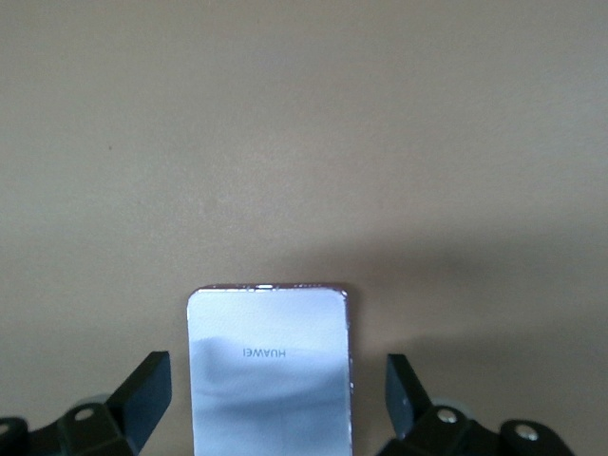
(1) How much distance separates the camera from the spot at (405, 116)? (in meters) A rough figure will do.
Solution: 0.18 meters.
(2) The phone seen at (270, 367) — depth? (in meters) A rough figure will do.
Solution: 0.17 meters.
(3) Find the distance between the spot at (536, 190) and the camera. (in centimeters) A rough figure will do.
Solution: 17 centimeters.
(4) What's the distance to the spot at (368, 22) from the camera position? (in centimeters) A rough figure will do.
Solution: 18 centimeters.
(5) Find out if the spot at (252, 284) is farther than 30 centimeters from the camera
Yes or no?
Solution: No.
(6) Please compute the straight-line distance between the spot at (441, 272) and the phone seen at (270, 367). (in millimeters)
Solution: 92 millimeters.
